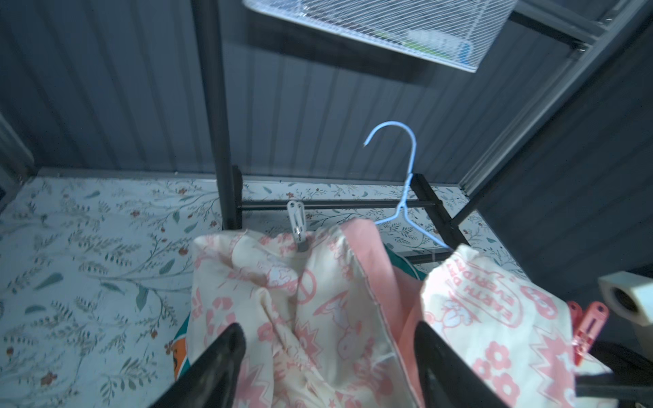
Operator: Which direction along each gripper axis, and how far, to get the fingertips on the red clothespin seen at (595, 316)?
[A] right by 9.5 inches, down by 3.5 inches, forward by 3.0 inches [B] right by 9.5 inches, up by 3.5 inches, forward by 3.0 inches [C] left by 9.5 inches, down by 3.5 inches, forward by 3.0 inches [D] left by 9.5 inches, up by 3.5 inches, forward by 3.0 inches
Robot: A
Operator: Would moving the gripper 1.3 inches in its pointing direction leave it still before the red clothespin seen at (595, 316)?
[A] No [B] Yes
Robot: B
